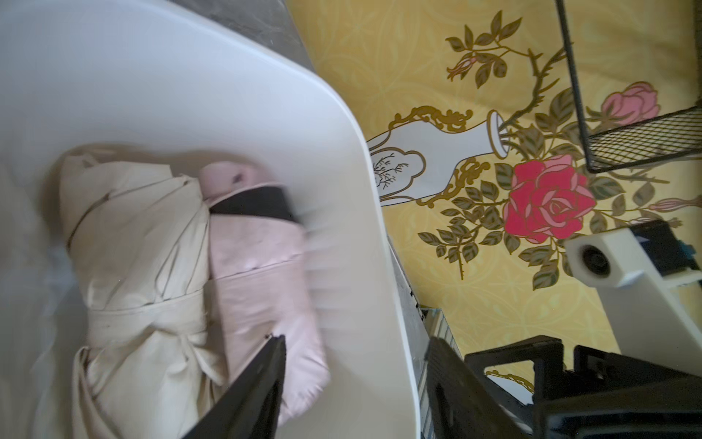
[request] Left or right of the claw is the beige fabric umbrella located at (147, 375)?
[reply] Left.
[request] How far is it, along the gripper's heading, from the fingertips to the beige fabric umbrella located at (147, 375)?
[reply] 0.010 m.
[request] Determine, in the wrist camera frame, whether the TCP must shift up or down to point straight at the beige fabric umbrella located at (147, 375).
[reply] Down.
